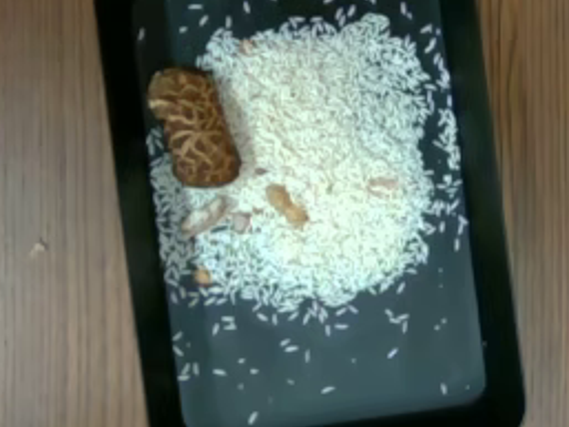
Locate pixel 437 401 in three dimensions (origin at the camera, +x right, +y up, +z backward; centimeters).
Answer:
(8.5, -10.3, -40.0)

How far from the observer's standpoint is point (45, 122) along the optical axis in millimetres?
392

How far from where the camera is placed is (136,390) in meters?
0.401

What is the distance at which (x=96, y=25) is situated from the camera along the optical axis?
0.387 meters

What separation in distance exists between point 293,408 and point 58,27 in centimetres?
24.2

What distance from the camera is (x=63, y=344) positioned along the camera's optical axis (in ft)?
1.311

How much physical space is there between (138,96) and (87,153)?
0.137 ft

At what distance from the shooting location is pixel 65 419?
0.402 m

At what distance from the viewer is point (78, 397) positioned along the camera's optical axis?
0.402 m

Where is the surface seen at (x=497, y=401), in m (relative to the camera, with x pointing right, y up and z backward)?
(0.117, -0.103, -0.398)

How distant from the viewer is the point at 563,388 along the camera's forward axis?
401 mm

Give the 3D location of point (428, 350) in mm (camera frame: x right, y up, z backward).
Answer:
(80, -75, -398)

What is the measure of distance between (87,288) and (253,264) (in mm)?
90

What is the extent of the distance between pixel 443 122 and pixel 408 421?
0.541ft

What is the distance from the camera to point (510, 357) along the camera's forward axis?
395 mm

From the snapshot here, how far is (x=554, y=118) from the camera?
391 millimetres

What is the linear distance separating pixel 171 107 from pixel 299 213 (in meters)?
0.088

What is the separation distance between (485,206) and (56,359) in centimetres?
24.7
